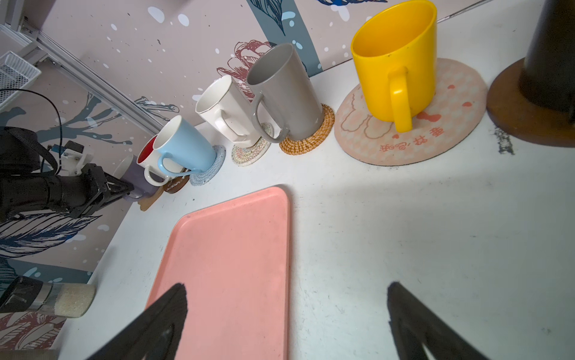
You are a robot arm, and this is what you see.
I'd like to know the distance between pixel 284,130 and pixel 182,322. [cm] around 27.1 cm
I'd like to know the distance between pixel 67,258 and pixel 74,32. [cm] around 55.1 cm
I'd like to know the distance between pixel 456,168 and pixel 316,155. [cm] around 17.1 cm
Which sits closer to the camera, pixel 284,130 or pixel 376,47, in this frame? pixel 376,47
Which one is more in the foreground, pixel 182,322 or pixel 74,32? pixel 182,322
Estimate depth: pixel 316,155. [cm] around 31.7 cm
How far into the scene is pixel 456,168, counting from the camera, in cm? around 20.7 cm
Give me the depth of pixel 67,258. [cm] around 54.3 cm
